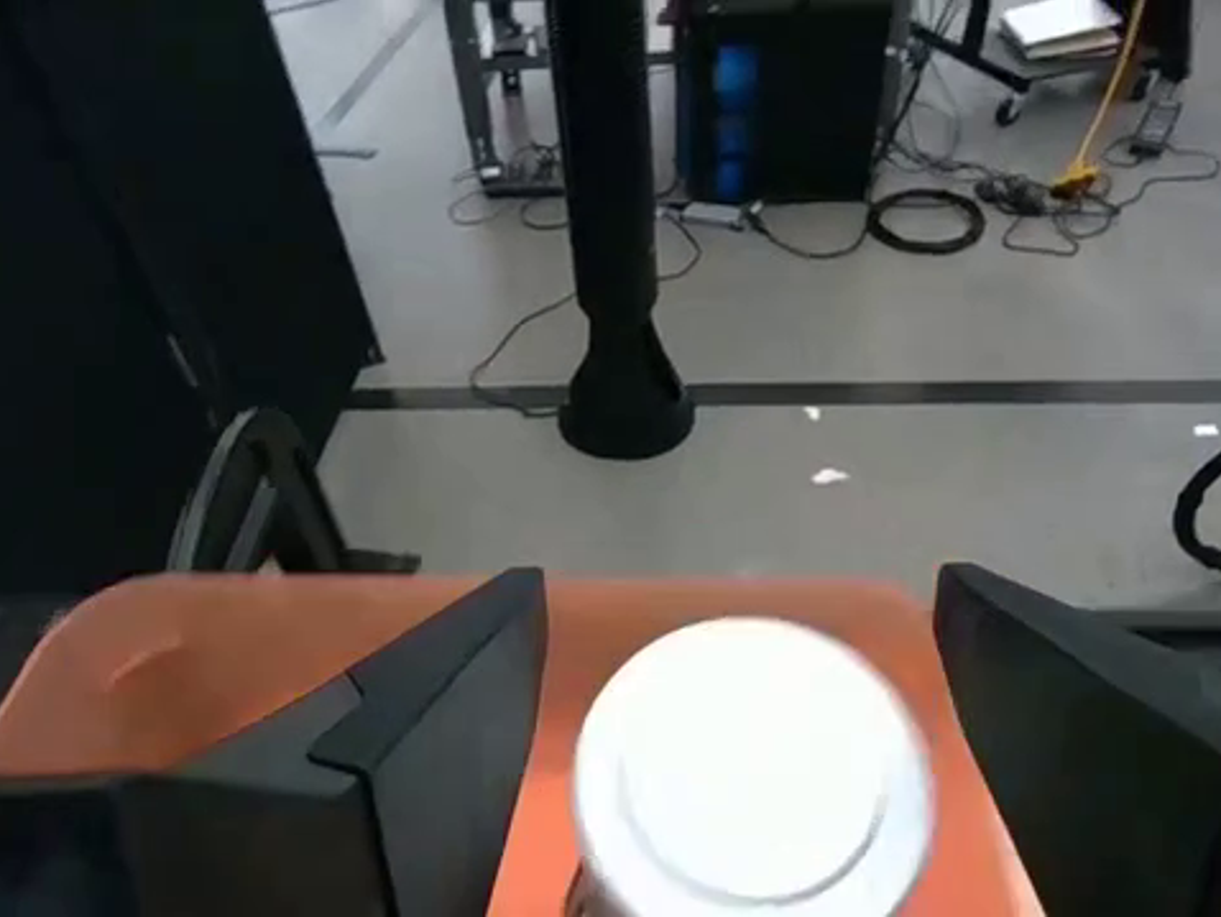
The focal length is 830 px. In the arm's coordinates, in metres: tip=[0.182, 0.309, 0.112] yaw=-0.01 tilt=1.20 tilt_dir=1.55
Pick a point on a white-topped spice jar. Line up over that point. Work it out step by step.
White-topped spice jar: pixel (752, 762)
Going straight down, the gripper lands at: (723, 652)
Offset right in the image ≈ 0.002 m
Offset up in the image ≈ -0.017 m
Image right, in the arm's axes = (cos(yaw), sin(yaw)) = (cos(-0.01), sin(-0.01)) = (1.000, -0.010)
Image up, in the arm's axes = (-sin(yaw), cos(yaw)) = (0.010, 1.000)
Move = offset right * image right + offset up * image up = 0.002 * (1.000, -0.010) + (-0.017) * (0.010, 1.000) = (0.002, -0.017) m
Target = tip + move = (0.182, 0.309) + (0.002, -0.017) = (0.184, 0.292) m
Length of the move = sqrt(0.002^2 + (-0.017)^2) = 0.017 m
Lined up already (within 0.02 m)? 0.017 < 0.02, so yes
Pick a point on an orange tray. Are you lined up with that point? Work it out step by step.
Orange tray: pixel (164, 675)
Going straight down, the gripper lands at: (723, 652)
Offset right in the image ≈ -0.118 m
Offset up in the image ≈ 0.038 m (as if seen from straight overhead; perspective puts the point's pixel below the landing spot)
Image right, in the arm's axes = (cos(yaw), sin(yaw)) = (cos(-0.01), sin(-0.01)) = (1.000, -0.010)
Image up, in the arm's axes = (-sin(yaw), cos(yaw)) = (0.010, 1.000)
Move = offset right * image right + offset up * image up = -0.118 * (1.000, -0.010) + 0.038 * (0.010, 1.000) = (-0.118, 0.039) m
Target = tip + move = (0.182, 0.309) + (-0.118, 0.039) = (0.064, 0.348) m
Length of the move = sqrt((-0.118)^2 + 0.039^2) = 0.124 m
Lined up (within 0.02 m)? 0.124 >= 0.02, so no
